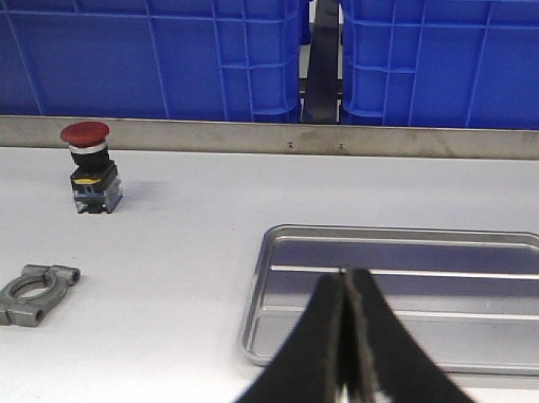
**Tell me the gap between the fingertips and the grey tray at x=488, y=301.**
~29.3 cm

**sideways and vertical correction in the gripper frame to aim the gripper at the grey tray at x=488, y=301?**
10.6 cm to the right and 15.3 cm down

